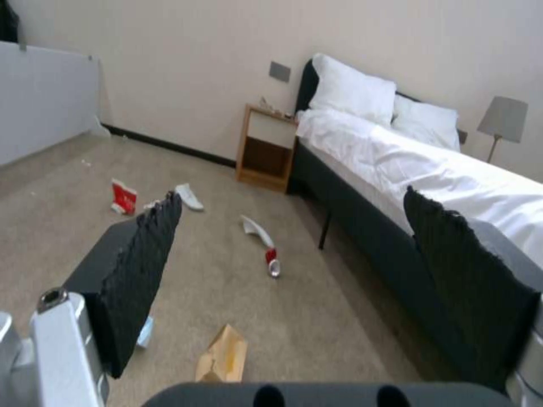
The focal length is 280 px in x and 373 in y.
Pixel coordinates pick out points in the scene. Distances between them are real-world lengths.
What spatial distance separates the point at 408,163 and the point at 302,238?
744 millimetres

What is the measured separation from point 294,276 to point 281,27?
1631 millimetres

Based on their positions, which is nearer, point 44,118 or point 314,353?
point 314,353

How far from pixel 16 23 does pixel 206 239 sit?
187.5 centimetres

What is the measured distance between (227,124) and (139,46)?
780 millimetres

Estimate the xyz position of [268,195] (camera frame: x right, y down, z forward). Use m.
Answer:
(-0.030, -0.044, 2.047)

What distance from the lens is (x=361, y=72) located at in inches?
90.03

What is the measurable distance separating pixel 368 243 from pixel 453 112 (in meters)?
2.04

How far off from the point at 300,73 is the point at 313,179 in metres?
0.89

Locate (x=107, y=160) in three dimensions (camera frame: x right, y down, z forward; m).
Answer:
(-1.016, -0.201, 1.682)

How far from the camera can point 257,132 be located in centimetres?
205.7

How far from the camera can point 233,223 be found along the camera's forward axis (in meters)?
1.49

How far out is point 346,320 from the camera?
1.07m

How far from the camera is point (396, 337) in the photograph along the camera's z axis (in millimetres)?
1070

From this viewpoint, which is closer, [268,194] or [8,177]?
[8,177]

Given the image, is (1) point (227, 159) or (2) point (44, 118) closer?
(2) point (44, 118)

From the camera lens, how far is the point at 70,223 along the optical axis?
1055 millimetres

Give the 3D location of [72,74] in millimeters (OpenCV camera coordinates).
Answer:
(-1230, -598, 1679)

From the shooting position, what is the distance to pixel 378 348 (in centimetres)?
98.3

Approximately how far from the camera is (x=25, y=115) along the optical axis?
1.31 meters

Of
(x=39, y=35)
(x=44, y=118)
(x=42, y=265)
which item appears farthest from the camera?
(x=39, y=35)

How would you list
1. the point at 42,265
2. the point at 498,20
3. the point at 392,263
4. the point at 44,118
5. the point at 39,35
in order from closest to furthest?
the point at 42,265 < the point at 392,263 < the point at 44,118 < the point at 39,35 < the point at 498,20

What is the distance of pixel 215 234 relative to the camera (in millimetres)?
1331
